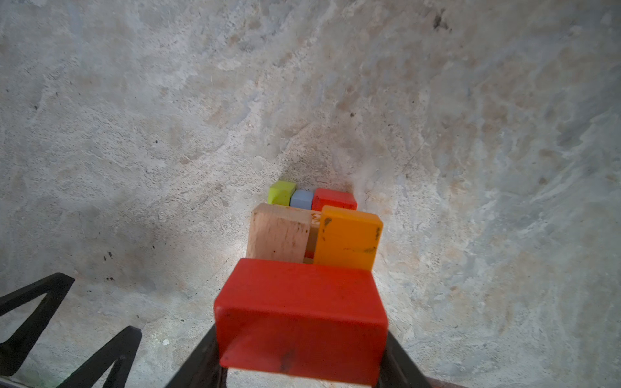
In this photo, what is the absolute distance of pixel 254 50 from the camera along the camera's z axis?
0.154 m

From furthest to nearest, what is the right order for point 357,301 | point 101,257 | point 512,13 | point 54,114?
1. point 101,257
2. point 54,114
3. point 512,13
4. point 357,301

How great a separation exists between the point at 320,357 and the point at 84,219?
25.2cm

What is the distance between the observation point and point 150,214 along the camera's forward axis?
0.648 feet

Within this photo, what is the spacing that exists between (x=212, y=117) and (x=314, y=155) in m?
0.084

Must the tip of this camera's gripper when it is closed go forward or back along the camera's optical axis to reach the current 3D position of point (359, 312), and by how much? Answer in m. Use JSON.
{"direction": "back", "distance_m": 0.019}

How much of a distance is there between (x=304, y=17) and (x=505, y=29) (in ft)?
0.406

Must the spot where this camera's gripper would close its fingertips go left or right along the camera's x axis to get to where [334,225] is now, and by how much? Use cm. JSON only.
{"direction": "right", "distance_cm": 1.8}

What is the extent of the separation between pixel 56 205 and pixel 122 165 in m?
0.086

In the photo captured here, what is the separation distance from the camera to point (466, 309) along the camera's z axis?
182 millimetres

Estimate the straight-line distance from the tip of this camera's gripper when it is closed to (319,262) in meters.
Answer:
0.031

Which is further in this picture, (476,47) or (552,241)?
(552,241)

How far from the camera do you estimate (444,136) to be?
15.2 centimetres

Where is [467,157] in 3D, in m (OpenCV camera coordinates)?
(0.119, -0.035, 0.154)

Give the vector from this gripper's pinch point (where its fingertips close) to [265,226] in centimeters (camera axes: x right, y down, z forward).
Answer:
(-1.5, -4.3, 1.1)

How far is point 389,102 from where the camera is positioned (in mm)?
151

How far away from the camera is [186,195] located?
0.189 metres

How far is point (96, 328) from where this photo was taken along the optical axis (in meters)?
0.243

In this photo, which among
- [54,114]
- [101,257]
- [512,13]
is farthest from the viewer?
[101,257]

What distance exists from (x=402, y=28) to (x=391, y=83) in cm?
3.0

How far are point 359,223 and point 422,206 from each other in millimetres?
94

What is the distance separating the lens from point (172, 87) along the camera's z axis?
167mm

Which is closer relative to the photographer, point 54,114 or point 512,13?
point 512,13

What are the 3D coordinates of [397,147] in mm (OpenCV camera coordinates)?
(72, -42, 158)

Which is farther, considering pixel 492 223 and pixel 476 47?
pixel 492 223

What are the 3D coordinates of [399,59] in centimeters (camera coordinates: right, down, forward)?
(6.6, -9.3, 14.4)

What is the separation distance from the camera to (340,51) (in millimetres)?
147
